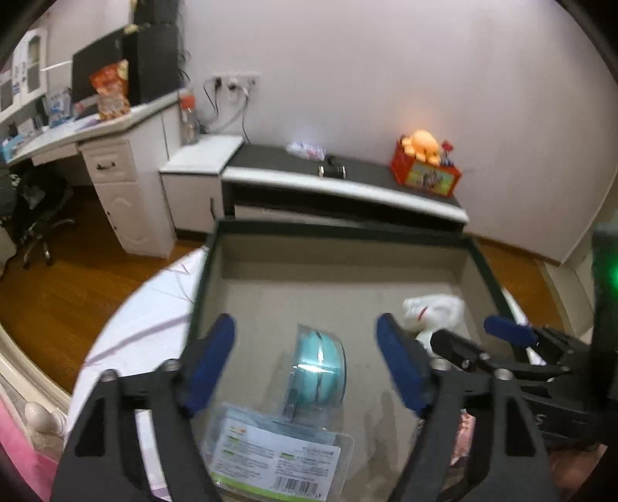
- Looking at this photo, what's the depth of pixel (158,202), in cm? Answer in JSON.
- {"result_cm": 92.5}
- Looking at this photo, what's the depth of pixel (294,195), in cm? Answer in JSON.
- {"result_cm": 96.1}
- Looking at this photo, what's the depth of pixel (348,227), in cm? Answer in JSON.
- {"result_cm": 21.6}
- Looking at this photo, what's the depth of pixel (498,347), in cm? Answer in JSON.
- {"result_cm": 16.9}
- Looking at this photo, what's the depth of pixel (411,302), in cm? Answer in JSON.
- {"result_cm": 17.1}
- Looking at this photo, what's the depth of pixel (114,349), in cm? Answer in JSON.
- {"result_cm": 15.0}
